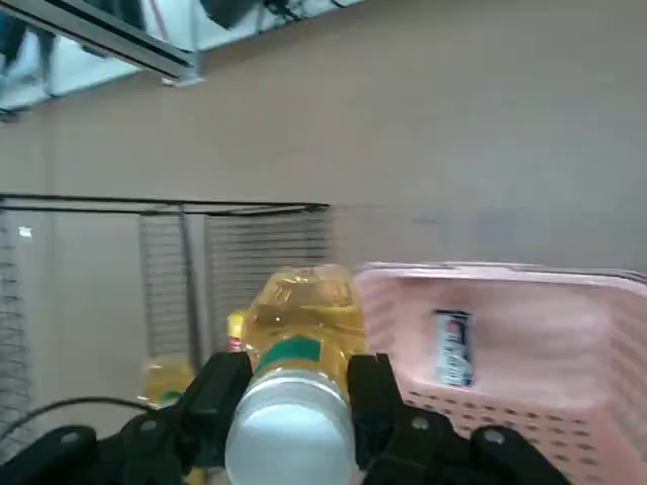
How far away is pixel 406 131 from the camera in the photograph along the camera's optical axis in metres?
0.506

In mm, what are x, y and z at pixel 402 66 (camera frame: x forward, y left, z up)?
(504, -99, 234)

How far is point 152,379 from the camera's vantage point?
435 mm

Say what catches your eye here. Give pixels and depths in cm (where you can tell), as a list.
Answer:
- bottle (298,326)
- white packet (452,349): 46.9 cm

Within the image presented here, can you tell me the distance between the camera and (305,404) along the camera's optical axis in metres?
0.106

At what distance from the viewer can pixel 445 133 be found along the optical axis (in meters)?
0.485

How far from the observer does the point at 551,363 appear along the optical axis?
0.441m

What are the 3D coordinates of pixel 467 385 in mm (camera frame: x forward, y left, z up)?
(470, -170, -168)

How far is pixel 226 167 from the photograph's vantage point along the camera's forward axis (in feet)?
2.096

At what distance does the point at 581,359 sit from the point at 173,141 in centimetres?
68.6

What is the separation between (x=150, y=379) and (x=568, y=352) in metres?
0.470

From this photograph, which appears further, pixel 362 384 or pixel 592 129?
pixel 592 129

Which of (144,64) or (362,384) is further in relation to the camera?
(144,64)

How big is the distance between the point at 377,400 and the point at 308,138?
50.2 cm

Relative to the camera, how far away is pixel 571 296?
429 millimetres

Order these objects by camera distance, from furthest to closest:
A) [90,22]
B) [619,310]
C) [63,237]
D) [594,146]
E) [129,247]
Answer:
[63,237], [129,247], [90,22], [594,146], [619,310]

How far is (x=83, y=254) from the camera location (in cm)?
82.0

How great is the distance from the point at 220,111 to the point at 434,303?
0.451 meters
